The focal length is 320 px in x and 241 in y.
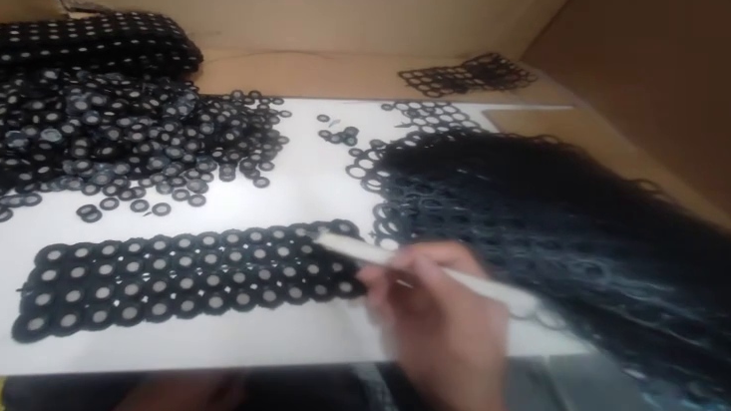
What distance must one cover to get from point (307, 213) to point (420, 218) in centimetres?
11.7

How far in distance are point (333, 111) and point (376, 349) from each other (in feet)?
1.231

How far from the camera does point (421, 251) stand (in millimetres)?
247

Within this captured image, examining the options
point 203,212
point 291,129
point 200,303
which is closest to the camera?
point 200,303

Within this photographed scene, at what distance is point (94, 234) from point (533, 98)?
0.707m

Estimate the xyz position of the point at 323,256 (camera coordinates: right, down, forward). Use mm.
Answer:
(-41, 64, 315)

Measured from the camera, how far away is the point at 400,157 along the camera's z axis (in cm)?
43.8

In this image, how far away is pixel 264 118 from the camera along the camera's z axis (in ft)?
1.298

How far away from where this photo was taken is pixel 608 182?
0.492 meters

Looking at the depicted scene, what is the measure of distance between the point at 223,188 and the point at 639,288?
38.1 cm

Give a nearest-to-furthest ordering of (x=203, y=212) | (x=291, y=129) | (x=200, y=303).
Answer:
1. (x=200, y=303)
2. (x=203, y=212)
3. (x=291, y=129)

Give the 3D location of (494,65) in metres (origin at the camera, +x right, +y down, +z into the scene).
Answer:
(0.219, -0.336, 0.648)

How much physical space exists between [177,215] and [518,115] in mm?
549

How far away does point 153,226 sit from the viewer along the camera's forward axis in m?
0.263

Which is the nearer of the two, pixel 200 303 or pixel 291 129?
pixel 200 303

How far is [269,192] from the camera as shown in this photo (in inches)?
13.24

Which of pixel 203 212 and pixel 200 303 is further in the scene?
pixel 203 212

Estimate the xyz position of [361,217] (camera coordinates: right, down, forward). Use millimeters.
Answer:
(-7, 16, 363)

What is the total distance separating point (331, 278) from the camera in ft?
1.006

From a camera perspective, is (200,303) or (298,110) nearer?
(200,303)

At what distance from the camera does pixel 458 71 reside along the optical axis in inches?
24.59

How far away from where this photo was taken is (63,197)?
0.240 metres

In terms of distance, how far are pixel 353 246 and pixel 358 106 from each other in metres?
0.329
